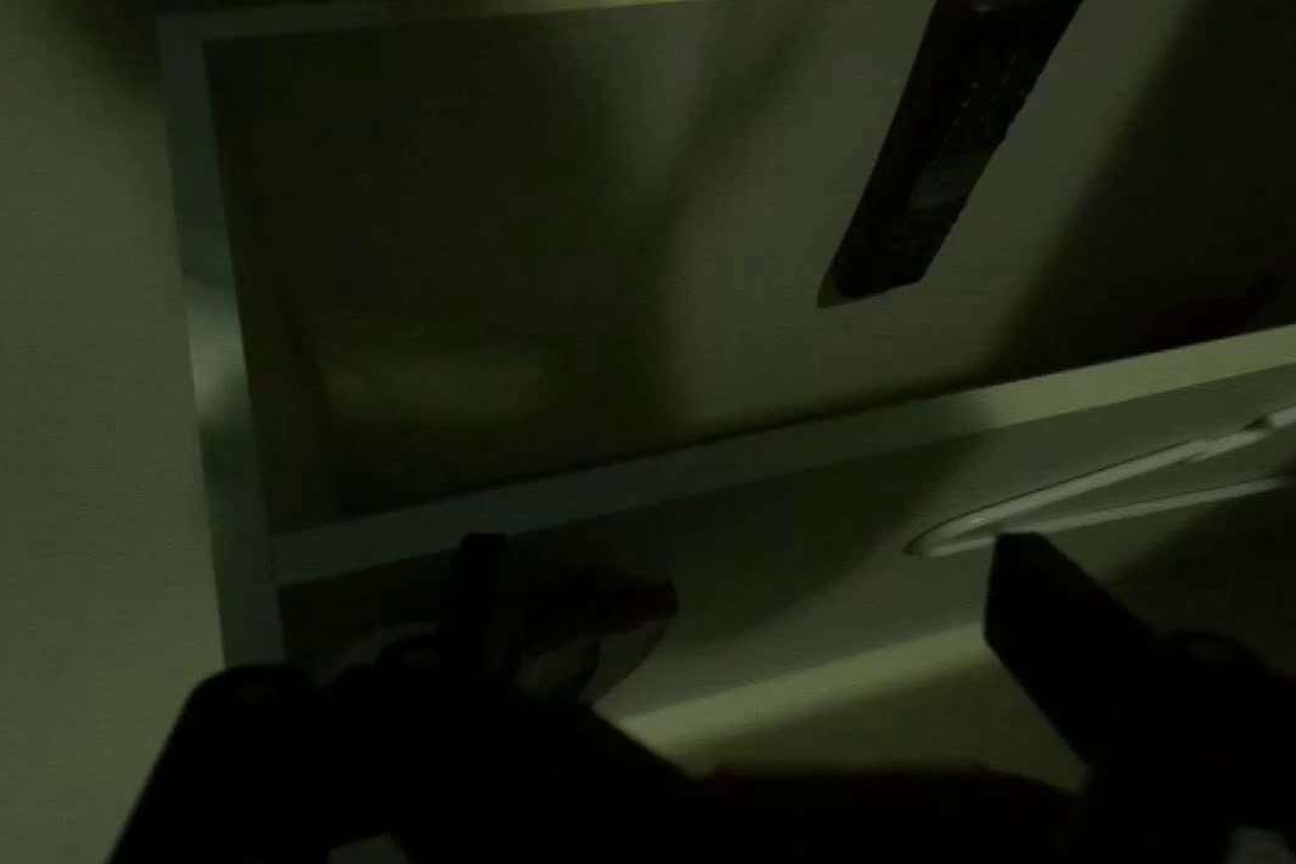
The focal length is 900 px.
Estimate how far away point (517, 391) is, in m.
0.539
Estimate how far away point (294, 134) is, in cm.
32.7
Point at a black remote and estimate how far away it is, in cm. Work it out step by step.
Position in the image: (934, 173)
Endpoints: (891, 120), (983, 171)
Apparent span = √((983 - 891)² + (171 - 120)²) = 105 px
True span ≈ 4.8 cm
Distance = focal length · true span / apparent span = 900 · 4.8 / 105 = 41.1 cm
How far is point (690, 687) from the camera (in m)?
0.512
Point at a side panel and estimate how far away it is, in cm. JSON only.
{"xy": [215, 344], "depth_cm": 23.6}
